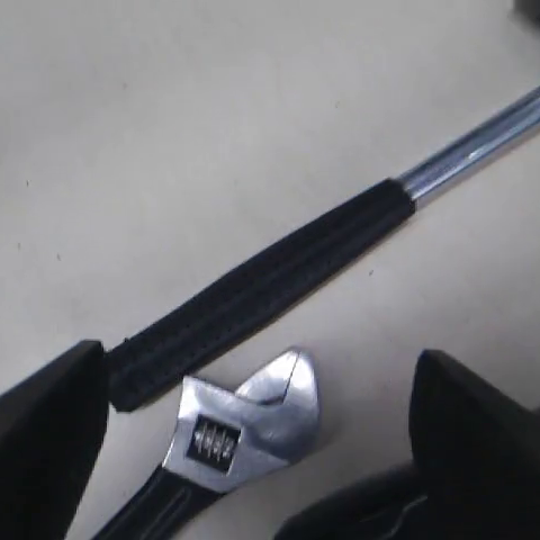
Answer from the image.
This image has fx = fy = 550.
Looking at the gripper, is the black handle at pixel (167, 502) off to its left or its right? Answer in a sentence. For alignment with the black handle at pixel (167, 502), the direction of travel is left.
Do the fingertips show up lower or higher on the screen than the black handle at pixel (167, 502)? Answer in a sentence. In the image, the fingertips appear higher than the black handle at pixel (167, 502).
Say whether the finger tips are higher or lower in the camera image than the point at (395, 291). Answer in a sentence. In the camera image, the finger tips appear lower than the point at (395, 291).
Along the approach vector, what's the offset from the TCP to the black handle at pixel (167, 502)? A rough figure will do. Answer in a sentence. Depth-wise, along the approach, the black handle at pixel (167, 502) lies in front of the fingers by 5 cm.
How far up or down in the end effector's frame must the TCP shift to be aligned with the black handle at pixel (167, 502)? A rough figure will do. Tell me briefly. Shift 8 cm down.
